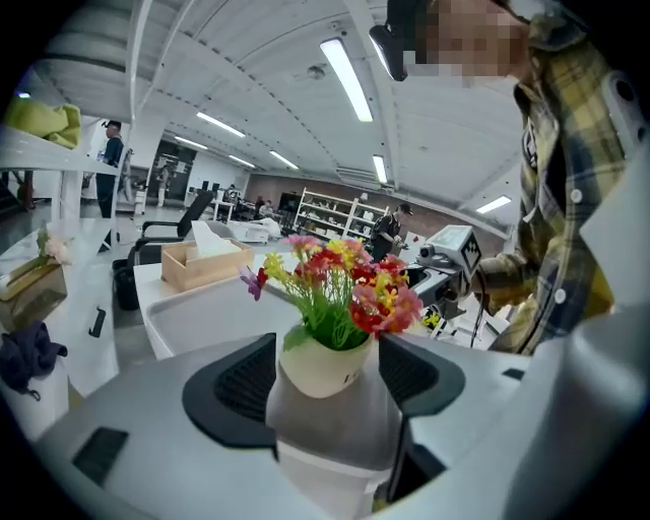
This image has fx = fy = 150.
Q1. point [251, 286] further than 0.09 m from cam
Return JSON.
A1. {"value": true}

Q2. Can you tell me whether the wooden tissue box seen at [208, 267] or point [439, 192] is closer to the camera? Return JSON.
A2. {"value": "wooden tissue box seen at [208, 267]"}

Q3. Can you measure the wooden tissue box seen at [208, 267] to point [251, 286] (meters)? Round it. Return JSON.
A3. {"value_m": 0.3}

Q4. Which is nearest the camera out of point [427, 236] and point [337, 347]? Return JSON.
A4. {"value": "point [337, 347]"}

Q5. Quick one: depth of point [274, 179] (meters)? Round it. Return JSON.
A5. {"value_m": 4.7}

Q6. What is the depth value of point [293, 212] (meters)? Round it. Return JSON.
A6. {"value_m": 4.6}

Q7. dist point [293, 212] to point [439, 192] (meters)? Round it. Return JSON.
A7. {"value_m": 4.3}

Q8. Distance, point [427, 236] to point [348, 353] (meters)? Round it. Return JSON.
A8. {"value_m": 4.8}

